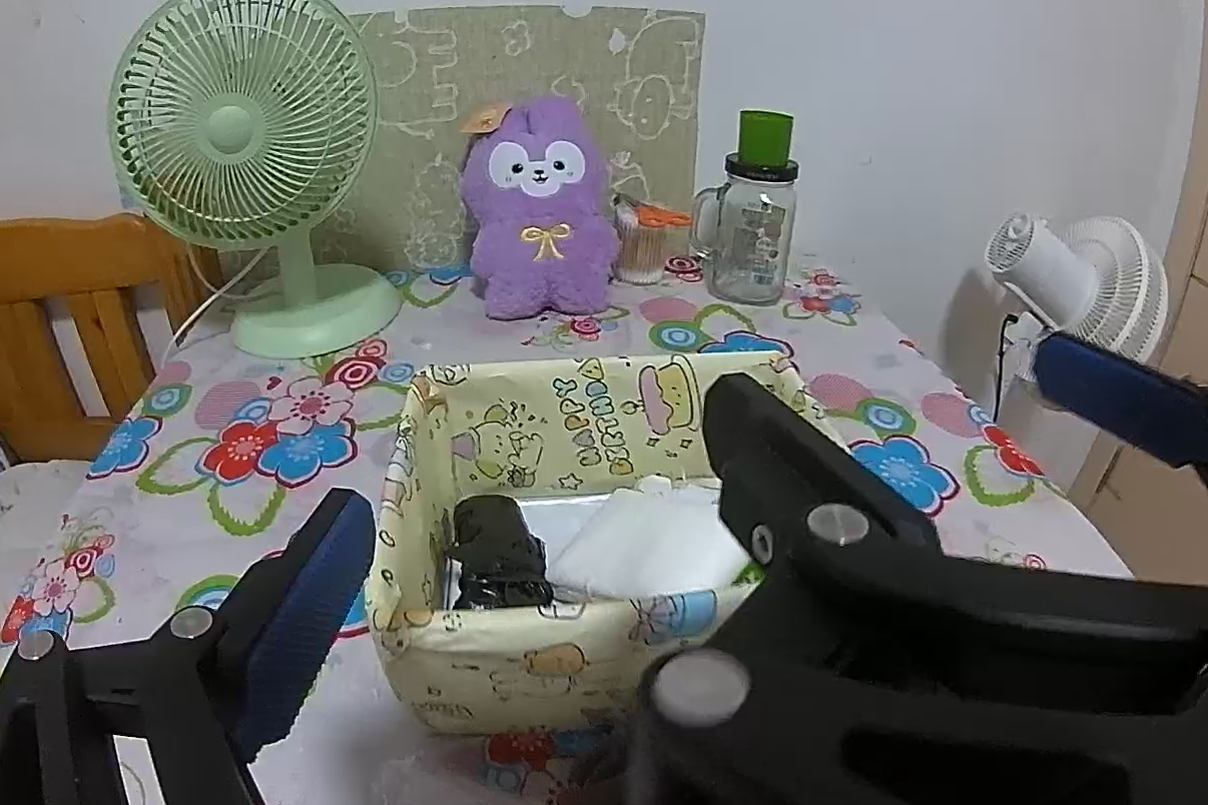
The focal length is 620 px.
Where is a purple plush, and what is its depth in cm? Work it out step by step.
Pixel: (535, 181)
Edges: (476, 217), (606, 199)
Size in the image = sqrt((606 - 476)**2 + (217 - 199)**2) = 131 px
True size ~ 12.3 cm
Distance from the camera = focal length * true size / size in the image = 620 * 12.3 / 131 = 58.2 cm
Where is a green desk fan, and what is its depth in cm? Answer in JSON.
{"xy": [245, 91], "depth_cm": 35.6}
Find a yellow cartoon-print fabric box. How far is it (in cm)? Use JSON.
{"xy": [524, 431], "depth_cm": 31.6}
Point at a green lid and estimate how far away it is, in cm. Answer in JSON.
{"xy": [763, 132], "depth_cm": 53.1}
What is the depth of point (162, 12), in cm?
31.0
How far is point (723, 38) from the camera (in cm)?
61.0
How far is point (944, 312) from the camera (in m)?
0.834
